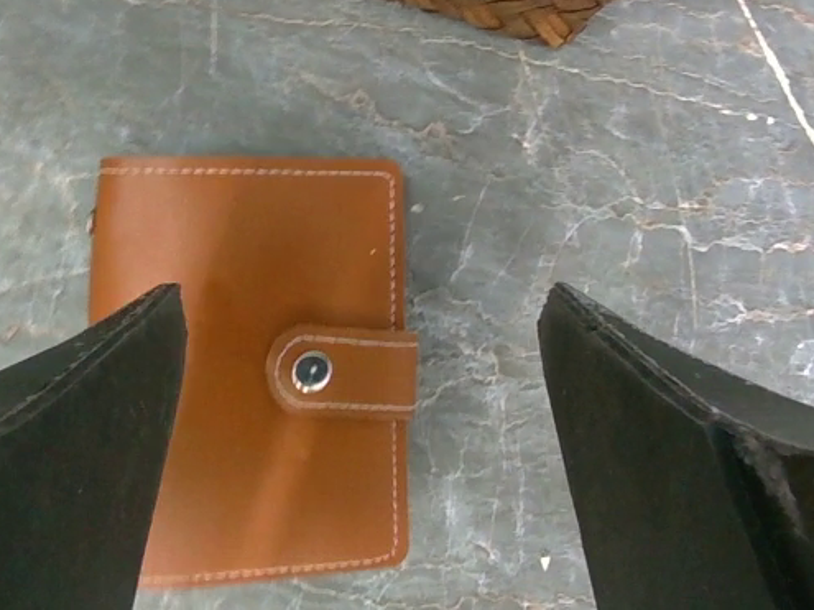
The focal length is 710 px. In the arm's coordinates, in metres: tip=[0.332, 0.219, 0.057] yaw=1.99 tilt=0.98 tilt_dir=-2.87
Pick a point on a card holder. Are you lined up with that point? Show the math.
Card holder: at (268, 232)
Spot straight below the gripper: (338, 293)
Gap right in the image ≈ -0.018 m
Gap up in the image ≈ 0.014 m
Image right, in the arm's axes = (cos(yaw), sin(yaw)) = (cos(1.99), sin(1.99)) = (-0.407, 0.913)
Image up, in the arm's axes = (-sin(yaw), cos(yaw)) = (-0.913, -0.407)
Move = gap right * image right + gap up * image up = -0.018 * (-0.407, 0.913) + 0.014 * (-0.913, -0.407) = (-0.005, -0.022) m
Goal = tip + move = (0.332, 0.219) + (-0.005, -0.022) = (0.327, 0.197) m
Distance to move = sqrt((-0.005)^2 + (-0.022)^2) = 0.023 m
Lined up (within 0.02 m)? 0.023 >= 0.02, so no
